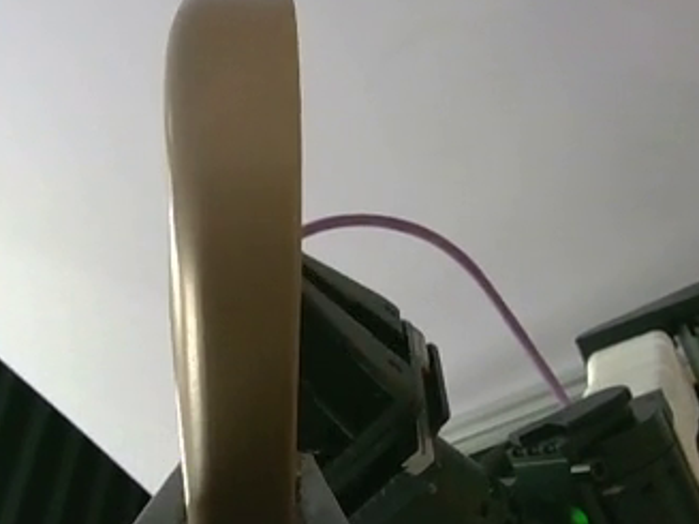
Which is the far one, the spot at pixel 597,182 or the spot at pixel 492,495?
It would be the spot at pixel 597,182.

The spot at pixel 95,137 is how far from the camera? No need to be exact.
Roughly 67 cm from the viewpoint.

How far does the camera sit from the spot at pixel 383,251? No need to be exact.
Its depth is about 77 cm.

